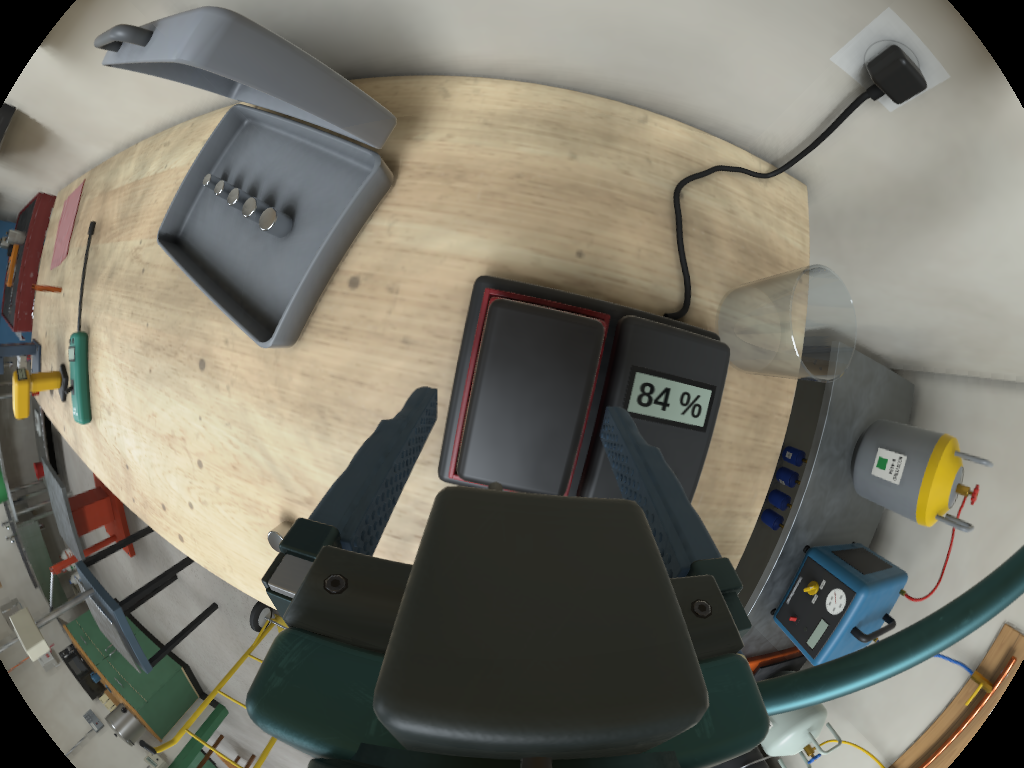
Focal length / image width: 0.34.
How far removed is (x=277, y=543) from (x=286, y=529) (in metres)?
0.018

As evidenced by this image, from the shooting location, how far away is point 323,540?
66mm

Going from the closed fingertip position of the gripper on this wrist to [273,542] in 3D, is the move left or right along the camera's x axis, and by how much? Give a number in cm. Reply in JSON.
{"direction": "left", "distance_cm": 24.6}

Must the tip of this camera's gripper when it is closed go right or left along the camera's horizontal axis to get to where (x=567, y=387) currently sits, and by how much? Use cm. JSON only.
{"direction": "right", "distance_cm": 2.8}

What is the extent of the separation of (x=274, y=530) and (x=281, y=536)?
11 millimetres

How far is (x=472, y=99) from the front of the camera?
25.8 cm

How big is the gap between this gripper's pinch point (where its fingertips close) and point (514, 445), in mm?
46

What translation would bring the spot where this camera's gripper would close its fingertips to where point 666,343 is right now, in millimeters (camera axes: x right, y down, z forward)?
(99, -41, 49)

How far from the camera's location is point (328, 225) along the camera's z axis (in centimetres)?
26.7

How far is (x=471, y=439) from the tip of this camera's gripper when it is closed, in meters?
0.053

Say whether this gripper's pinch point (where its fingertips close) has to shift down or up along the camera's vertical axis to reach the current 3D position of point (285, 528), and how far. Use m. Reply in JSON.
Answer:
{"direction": "down", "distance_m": 0.134}

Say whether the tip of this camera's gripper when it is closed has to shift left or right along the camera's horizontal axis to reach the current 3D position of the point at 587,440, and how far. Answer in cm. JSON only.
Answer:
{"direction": "right", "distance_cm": 5.1}

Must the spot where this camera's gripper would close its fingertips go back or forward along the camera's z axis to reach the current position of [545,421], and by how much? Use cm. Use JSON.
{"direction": "forward", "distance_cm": 3.8}

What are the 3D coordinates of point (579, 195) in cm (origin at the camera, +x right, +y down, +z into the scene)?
(5.8, -16.1, 26.6)

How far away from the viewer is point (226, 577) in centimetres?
31.3

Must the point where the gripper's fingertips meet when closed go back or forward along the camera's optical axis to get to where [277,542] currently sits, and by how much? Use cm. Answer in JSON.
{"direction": "forward", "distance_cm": 10.4}

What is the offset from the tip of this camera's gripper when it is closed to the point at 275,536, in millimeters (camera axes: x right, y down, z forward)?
(-241, 139, 104)

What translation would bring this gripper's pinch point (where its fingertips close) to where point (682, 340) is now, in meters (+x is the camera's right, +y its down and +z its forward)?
(0.111, -0.043, 0.048)

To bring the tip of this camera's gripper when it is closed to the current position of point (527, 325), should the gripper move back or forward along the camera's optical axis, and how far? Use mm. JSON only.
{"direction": "forward", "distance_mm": 33}
